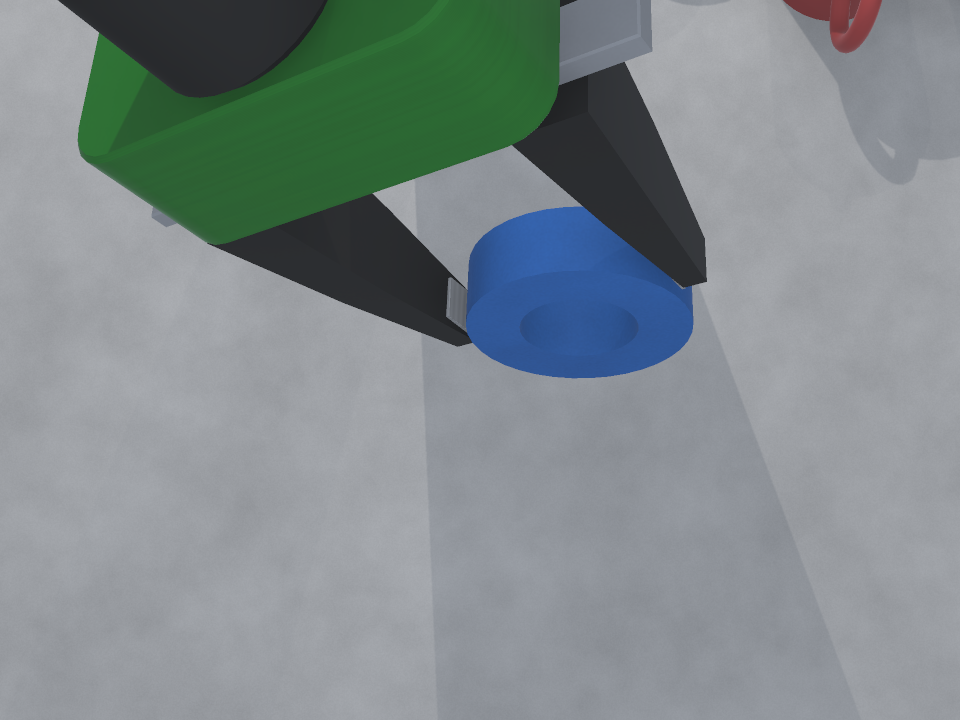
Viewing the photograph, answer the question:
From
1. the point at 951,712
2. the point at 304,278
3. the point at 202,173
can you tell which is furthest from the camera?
the point at 951,712

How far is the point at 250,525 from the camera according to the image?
0.685 m

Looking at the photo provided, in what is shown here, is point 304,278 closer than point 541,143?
No

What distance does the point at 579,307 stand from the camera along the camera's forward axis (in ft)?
1.225

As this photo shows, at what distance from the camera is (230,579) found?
68.2 cm

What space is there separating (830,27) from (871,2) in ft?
0.208

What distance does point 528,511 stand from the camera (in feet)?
2.249

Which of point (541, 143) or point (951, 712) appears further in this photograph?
point (951, 712)

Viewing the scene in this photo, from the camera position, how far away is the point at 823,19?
716mm

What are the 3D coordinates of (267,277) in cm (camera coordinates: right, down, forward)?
(-11.4, -4.4, 70.1)

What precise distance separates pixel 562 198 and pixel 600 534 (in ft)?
0.593

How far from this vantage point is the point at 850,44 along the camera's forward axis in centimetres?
65.4

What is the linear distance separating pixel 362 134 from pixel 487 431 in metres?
0.446

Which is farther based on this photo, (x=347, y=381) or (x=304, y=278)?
(x=347, y=381)

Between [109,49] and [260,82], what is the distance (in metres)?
0.054

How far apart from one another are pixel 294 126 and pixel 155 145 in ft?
0.097

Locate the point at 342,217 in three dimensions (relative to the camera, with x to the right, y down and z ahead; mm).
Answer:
(-34, -35, 324)

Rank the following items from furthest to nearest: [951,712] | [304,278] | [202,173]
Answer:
[951,712] → [304,278] → [202,173]

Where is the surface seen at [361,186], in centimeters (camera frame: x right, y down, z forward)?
(-2.4, -3.6, 26.9)

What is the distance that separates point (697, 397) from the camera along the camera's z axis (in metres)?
0.693

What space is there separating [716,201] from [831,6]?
11.8 centimetres

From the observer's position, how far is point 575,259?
0.327 meters

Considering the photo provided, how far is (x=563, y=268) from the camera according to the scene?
1.069ft
